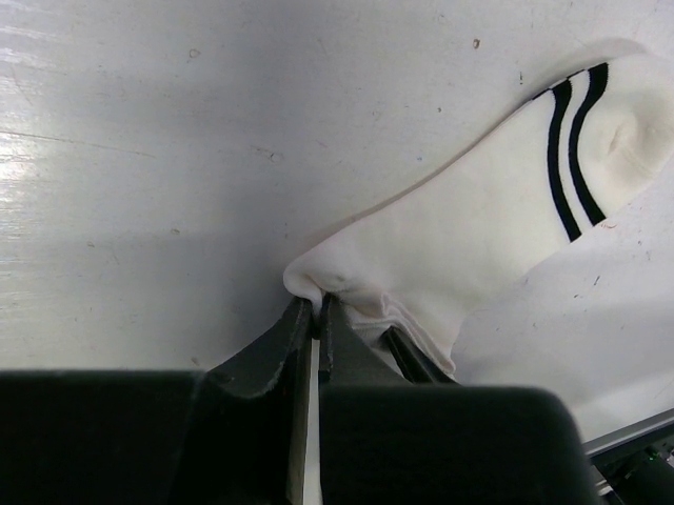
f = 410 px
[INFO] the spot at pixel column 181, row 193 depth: 4.6 inches.
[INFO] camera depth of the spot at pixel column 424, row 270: 6.6 inches.
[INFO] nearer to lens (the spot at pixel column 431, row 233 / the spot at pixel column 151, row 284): The spot at pixel column 151, row 284.
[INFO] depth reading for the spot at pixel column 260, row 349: 3.7 inches.
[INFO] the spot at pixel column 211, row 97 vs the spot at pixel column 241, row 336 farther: The spot at pixel column 241, row 336.
